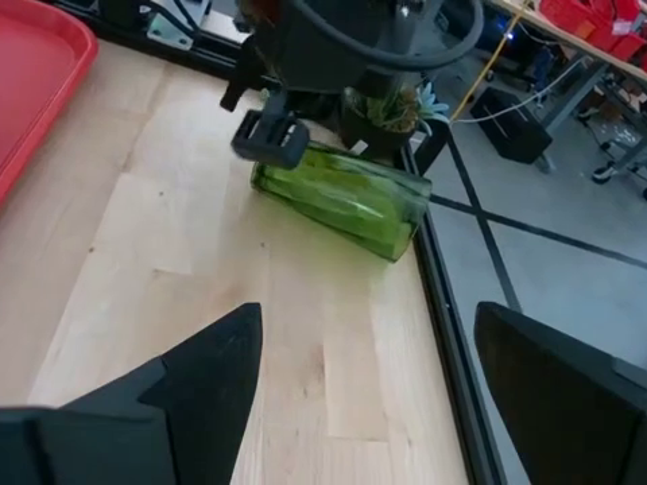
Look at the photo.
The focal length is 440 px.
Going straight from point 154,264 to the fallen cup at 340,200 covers 17.7 centimeters.
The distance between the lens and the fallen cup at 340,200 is 41.7 centimeters.
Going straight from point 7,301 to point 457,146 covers 256.6 centimeters.
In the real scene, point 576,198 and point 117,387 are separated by 312.4 centimeters, point to point.
